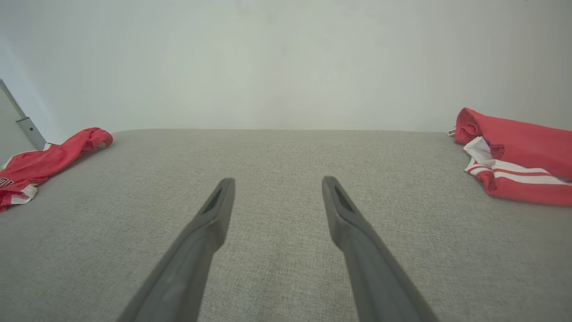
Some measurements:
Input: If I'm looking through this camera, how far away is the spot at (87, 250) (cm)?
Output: About 22.0 cm.
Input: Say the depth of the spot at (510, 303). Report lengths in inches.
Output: Its depth is about 5.4 in.
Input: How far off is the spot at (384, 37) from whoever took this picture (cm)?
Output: Around 44.9 cm.
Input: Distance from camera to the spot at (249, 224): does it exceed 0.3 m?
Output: nope
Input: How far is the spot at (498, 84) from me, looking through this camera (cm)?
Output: 43.3 cm or so.
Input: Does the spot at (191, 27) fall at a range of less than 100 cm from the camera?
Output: yep
